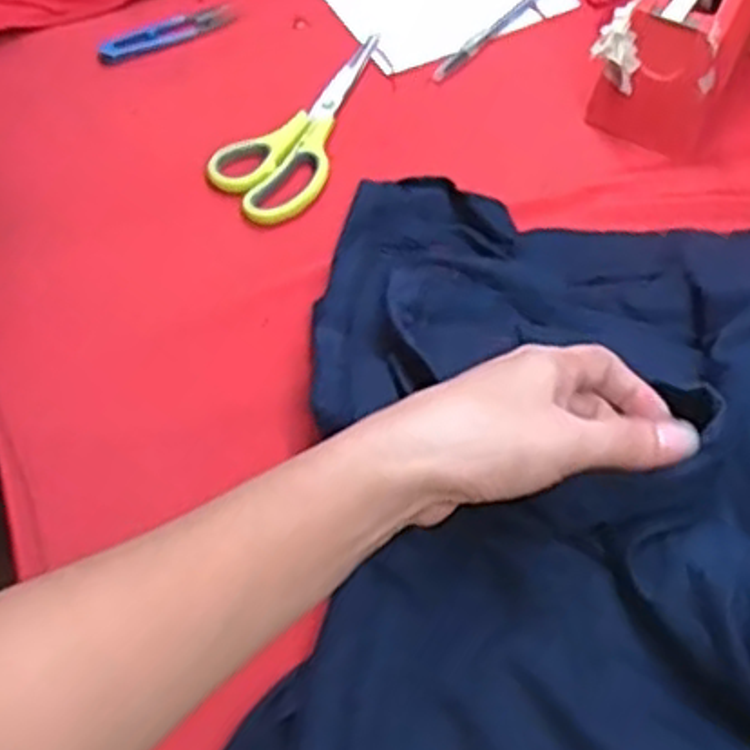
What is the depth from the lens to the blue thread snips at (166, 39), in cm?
73.4
